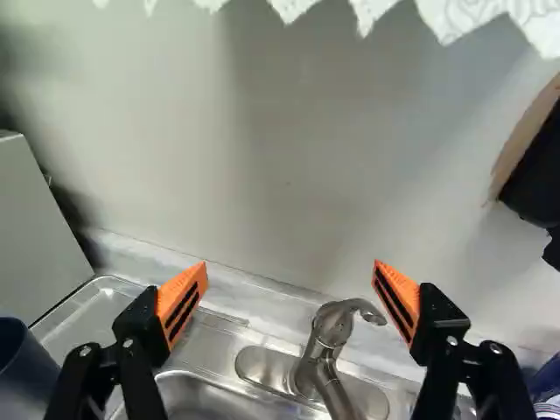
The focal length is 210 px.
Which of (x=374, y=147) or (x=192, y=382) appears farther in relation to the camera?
(x=192, y=382)

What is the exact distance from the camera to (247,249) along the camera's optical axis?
1.276 ft

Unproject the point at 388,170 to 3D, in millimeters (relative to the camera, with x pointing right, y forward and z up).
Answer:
(123, 257, 60)

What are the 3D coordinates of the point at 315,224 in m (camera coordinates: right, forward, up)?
(0.043, 0.324, -0.008)

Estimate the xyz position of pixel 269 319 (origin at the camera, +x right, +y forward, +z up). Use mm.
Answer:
(-38, 430, -207)

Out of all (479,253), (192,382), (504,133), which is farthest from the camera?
(192,382)

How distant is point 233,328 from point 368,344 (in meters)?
0.263

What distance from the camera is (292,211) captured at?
12.66 inches

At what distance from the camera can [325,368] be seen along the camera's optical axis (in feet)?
0.845

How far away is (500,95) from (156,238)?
563 millimetres

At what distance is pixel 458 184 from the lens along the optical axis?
245mm

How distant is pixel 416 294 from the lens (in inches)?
5.27

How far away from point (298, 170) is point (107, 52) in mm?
296

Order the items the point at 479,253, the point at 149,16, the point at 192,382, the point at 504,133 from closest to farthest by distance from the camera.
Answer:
the point at 504,133, the point at 149,16, the point at 479,253, the point at 192,382

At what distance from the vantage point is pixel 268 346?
39.9cm

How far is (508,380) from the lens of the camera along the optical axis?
8.5cm

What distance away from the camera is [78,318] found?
1.313 ft

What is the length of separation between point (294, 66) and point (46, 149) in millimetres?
495

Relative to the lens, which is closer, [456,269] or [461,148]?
[461,148]

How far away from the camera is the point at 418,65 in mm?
200

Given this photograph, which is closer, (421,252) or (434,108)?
(434,108)

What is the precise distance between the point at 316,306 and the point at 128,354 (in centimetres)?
33.1

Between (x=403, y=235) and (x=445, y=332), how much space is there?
0.676 ft
